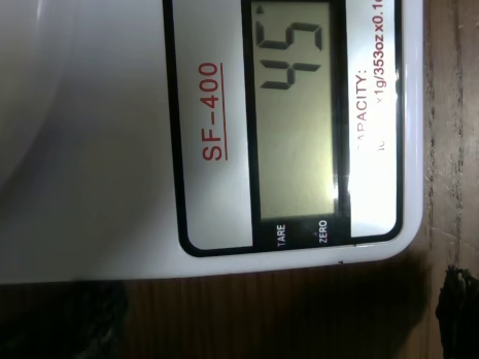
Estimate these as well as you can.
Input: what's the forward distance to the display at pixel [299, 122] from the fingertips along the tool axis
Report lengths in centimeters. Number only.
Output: 1.2
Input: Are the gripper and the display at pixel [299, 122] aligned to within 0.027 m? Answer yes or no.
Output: no
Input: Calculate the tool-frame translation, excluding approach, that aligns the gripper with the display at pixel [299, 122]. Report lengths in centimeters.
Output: 0.5 to the right, 4.6 up
